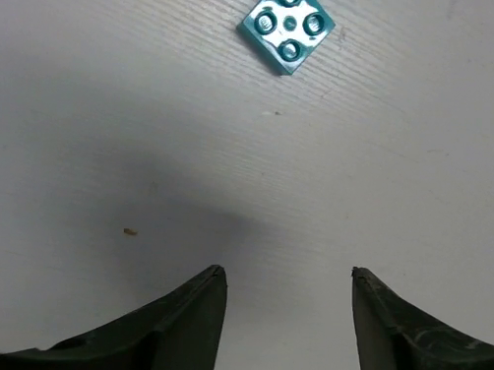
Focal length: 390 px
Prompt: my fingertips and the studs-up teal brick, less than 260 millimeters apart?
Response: yep

